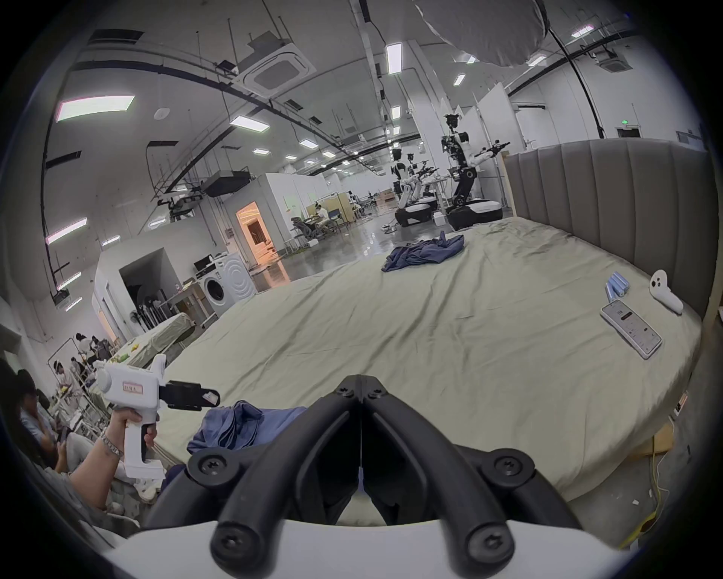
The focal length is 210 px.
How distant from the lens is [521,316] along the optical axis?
0.37 m

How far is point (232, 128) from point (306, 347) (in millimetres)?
5776

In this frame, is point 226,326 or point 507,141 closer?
point 226,326

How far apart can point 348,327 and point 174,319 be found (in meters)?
1.86

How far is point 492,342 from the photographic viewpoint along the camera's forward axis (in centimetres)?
35.1

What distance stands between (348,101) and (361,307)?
828.4cm

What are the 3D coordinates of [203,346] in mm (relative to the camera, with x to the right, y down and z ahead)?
(-806, 286, 876)

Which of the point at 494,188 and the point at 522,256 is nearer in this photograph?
the point at 522,256

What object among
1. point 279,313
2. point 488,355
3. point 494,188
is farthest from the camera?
point 494,188

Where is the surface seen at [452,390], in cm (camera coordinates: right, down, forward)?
(14.6, 16.2, 30.1)

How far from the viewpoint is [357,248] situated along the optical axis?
4.01 meters

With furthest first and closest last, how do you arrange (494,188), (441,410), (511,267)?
1. (494,188)
2. (511,267)
3. (441,410)

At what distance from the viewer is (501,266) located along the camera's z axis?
575mm

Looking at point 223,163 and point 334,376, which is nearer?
point 334,376

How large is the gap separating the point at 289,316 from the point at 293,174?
322.75 inches

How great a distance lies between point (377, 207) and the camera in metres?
7.11

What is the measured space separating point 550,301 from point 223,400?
33.15 inches

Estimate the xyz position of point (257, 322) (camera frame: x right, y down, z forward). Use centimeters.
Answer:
(-47.1, 14.7, 89.0)

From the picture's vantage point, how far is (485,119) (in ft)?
7.06

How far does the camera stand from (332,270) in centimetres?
120.8

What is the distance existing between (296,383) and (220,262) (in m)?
2.96

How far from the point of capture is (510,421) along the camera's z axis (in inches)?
8.22

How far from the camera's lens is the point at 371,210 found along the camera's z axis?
714.8cm
